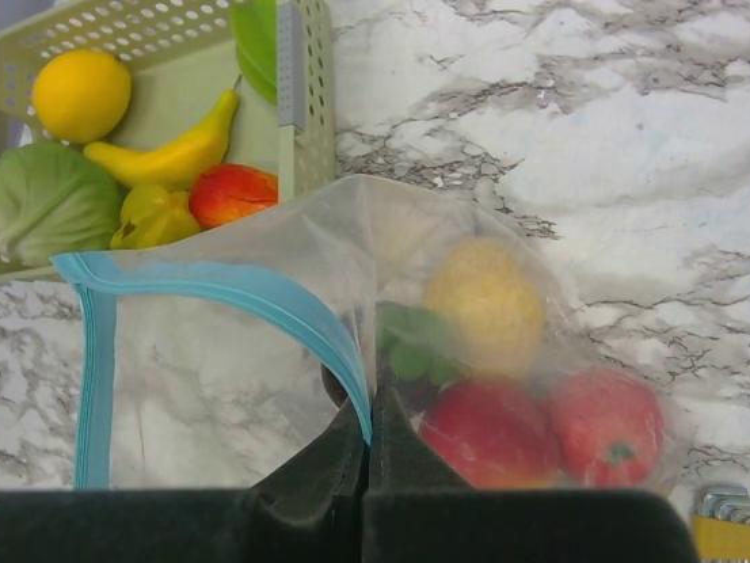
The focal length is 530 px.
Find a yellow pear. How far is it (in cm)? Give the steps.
Position in the image: (486, 307)
Edges: (451, 338), (532, 281)
Apparent size = √((532 − 451)² + (338 − 281)²) = 99 px
Actual size ≈ 5.7 cm
Depth = focal length × actual size ÷ apparent size = 530 × 5.7 ÷ 99 = 30.5 cm
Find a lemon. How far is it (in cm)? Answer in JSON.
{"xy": [80, 92], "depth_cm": 43.1}
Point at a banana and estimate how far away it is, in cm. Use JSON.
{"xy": [171, 155], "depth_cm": 41.2}
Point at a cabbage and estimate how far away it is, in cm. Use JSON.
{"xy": [41, 202], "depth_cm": 39.2}
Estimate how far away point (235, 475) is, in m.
0.414
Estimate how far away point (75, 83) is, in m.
0.430
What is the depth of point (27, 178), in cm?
39.2
